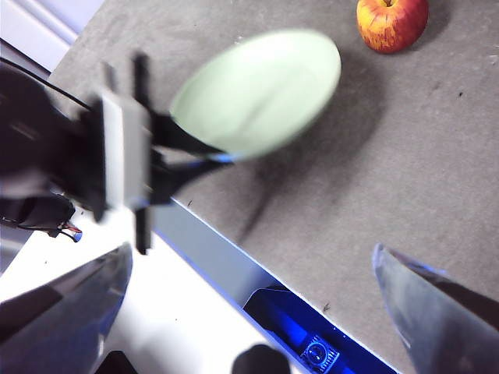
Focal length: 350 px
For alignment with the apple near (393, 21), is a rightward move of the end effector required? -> yes
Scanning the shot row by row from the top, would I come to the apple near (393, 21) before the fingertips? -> yes
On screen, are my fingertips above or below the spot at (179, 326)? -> above
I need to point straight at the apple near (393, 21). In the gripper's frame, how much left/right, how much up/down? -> 13.7 cm to the right; 9.8 cm up
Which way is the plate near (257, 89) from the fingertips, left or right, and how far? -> 0.3 cm to the right
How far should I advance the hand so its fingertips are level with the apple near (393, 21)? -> about 27.1 cm
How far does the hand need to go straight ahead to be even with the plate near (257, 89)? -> about 34.4 cm
